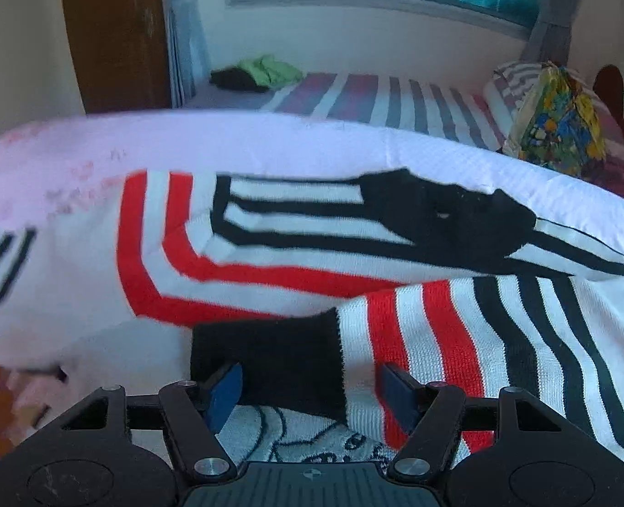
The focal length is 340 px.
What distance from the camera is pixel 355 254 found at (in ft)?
0.694

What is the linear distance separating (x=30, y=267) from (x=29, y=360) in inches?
3.93

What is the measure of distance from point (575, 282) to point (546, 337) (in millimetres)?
67

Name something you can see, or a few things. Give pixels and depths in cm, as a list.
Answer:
- striped sheet (381, 93): 129.3 cm
- colourful pillow (555, 116): 86.7 cm
- white knit sweater (83, 290): 20.0 cm
- brown door (115, 38): 151.7 cm
- black collar (441, 216): 24.1 cm
- pink floral bedspread (221, 138): 35.7 cm

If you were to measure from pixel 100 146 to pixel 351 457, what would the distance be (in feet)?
1.480

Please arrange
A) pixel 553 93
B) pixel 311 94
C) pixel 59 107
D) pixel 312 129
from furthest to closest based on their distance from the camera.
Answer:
1. pixel 59 107
2. pixel 311 94
3. pixel 553 93
4. pixel 312 129

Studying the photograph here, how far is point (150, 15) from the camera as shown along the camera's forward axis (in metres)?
1.416

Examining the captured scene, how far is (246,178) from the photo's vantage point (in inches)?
10.75

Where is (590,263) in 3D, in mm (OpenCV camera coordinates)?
(226, 2, 209)

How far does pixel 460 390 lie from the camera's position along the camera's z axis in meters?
0.083

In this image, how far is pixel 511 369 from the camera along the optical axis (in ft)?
0.455

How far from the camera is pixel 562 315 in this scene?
174 millimetres

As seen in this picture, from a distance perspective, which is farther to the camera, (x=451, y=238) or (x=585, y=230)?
(x=585, y=230)

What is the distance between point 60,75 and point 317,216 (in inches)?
102.88

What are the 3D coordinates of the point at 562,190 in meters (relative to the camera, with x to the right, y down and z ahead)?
(0.287, -0.079, 0.309)

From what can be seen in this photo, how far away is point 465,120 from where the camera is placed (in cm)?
113.5

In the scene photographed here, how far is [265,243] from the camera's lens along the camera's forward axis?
0.217 metres

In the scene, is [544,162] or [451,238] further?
[544,162]
